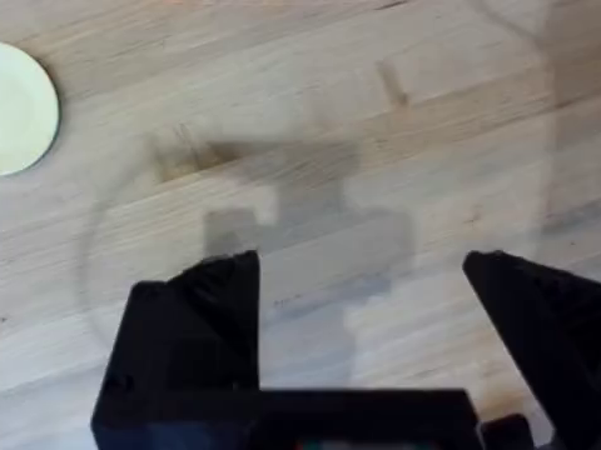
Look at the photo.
Q1. Checking: how far is the spot at 296,240 from my camera right now (cm)? Roughly is fine.
A1. 42 cm

Q2. In the actual world, the spot at 496,60 is how far from the spot at 282,63 (cm)? Roughly is fine.
A2. 20 cm

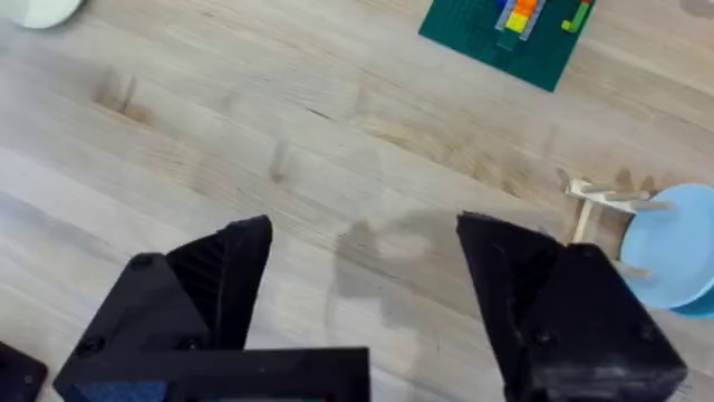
Q3. Checking: how far is the rack at 604,201 from my camera right now (cm)? Roughly is fine.
A3. 41 cm

Q4. In the actual world, the green baseplate at 508,32 is how far from the rack at 604,201 (cm)? Roughly is fine.
A4. 19 cm

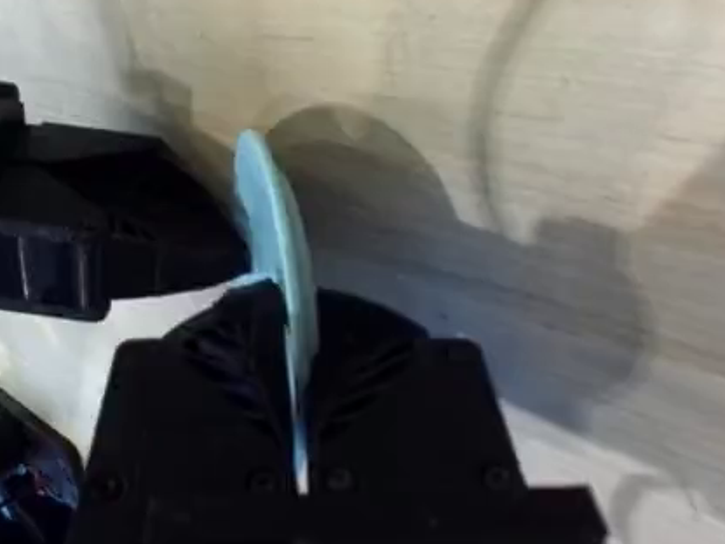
Q5. Checking: how far is the spot at 345,251 from my camera right now (cm)? Roughly is fine.
A5. 23 cm

Q6. In the actual world, the spot at 150,114 is how far from the spot at 288,171 (cm)? Roughly is fine.
A6. 8 cm

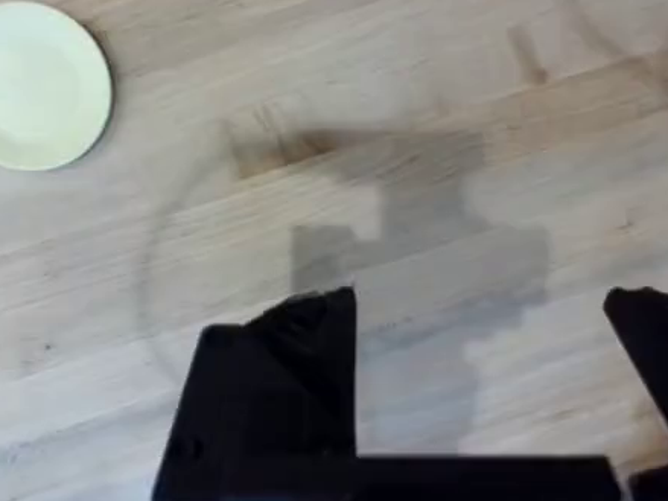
Q7. Checking: how far is the cream-yellow plate at 28,86 from my camera right now (cm)? Roughly is fine.
A7. 40 cm

Q8. In the actual world, the spot at 131,108 is how far from the cream-yellow plate at 28,86 (cm)? Roughly is fine.
A8. 7 cm

